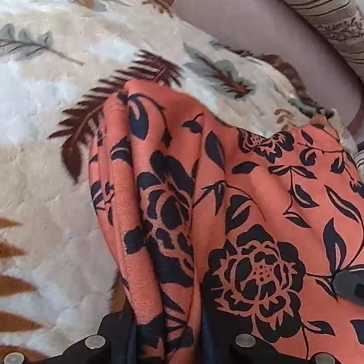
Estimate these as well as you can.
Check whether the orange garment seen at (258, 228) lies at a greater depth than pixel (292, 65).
no
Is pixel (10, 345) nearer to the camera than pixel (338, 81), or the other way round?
pixel (10, 345)
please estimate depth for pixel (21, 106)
15.5 cm
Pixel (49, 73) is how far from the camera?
18.2 cm
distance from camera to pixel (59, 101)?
17.7 cm
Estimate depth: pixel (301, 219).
17.0 cm
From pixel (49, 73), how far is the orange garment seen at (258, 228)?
19.3 cm
